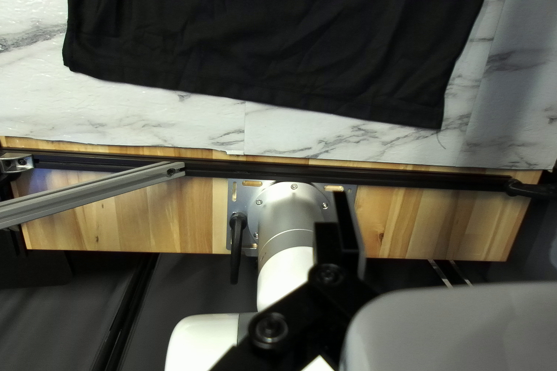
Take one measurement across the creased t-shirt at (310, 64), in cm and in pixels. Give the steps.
Actual size ~ 47.0 cm
Edges: (65, 64), (454, 64)
Size in the image = 454 - 65 = 389 px
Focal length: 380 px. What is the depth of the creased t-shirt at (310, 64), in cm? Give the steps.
Depth = focal length * actual size / size in the image = 380 * 47.0 / 389 = 45.9 cm
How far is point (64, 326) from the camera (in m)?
0.862
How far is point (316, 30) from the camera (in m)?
0.458
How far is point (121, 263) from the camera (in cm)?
106.9
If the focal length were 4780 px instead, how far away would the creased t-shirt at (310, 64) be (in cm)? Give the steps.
Depth = focal length * actual size / size in the image = 4780 * 47.0 / 389 = 577.5 cm
